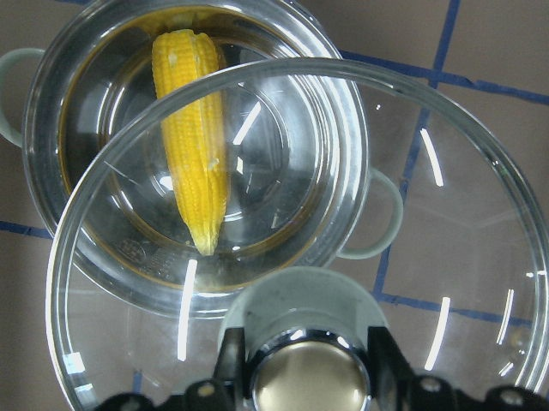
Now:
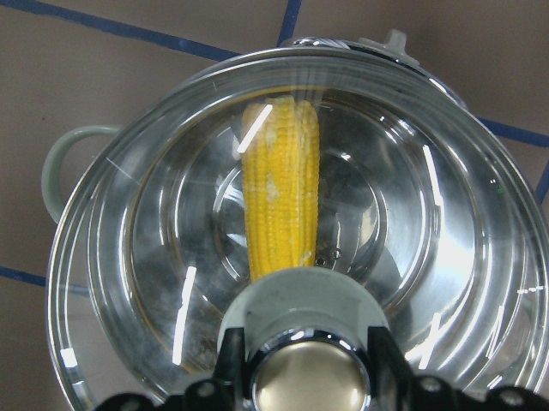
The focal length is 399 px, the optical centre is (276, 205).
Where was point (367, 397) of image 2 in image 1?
moved
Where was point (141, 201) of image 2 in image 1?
[69, 113]
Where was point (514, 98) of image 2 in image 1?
[391, 38]
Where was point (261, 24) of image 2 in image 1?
out of view
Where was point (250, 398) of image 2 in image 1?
moved
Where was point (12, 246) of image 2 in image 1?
out of view
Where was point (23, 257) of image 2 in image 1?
out of view
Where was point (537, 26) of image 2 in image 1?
out of view
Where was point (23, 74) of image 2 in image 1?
out of view
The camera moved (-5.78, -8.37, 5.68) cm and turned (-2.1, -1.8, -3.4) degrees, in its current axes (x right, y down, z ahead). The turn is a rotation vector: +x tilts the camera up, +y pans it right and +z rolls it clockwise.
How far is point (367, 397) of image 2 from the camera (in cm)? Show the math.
In image 1: it moved, so can't triangulate
Depth by eye ≈ 13.9 cm
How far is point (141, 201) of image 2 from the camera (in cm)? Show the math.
In image 1: (69, 113)
Lens distortion: small
Without the rotation = (69, 113) rotated by (2.1, 1.8, 3.4) degrees = (89, 87)
Disparity in y = 87 - 201 = -114 px
Pixels from centre = 87 - 205 = -118 px
Depth = (focal length × move down - pixels from centre × move ahead) / disparity = (399 × (-8.37) - (-118) × 5.68) / (-114) = (-3339.63 - (-670.24)) / (-114) = -2669.39 / (-114) = 23.4 cm
